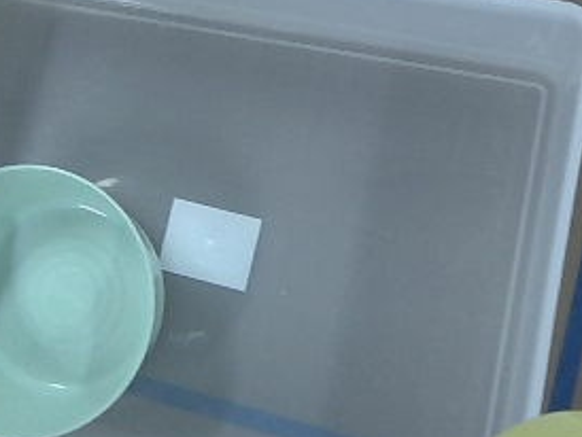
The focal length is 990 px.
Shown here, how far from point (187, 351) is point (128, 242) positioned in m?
0.059

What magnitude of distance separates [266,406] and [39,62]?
0.667 feet

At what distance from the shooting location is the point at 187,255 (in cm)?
48.4

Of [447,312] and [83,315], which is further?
[83,315]

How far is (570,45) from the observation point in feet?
1.217

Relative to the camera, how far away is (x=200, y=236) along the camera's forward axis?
48.2 centimetres

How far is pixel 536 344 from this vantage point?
0.350 meters

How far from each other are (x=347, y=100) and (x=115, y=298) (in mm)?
146

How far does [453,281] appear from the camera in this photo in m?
0.455

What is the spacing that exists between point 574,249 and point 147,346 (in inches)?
7.66

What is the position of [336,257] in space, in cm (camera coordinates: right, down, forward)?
(2.2, 1.8, 46.7)

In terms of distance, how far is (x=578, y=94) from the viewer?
1.159ft

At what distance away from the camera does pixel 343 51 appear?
0.466m

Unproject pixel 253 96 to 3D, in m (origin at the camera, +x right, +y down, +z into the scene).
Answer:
(-0.018, -0.059, 0.477)

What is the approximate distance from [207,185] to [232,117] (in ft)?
0.115

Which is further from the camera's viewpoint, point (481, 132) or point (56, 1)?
point (56, 1)

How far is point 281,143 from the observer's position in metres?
0.474

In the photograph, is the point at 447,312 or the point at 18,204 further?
the point at 18,204

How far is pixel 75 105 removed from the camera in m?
0.497

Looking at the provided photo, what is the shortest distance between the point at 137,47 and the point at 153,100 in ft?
0.092

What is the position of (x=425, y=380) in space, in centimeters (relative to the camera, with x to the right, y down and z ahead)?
(6.2, 7.4, 45.7)
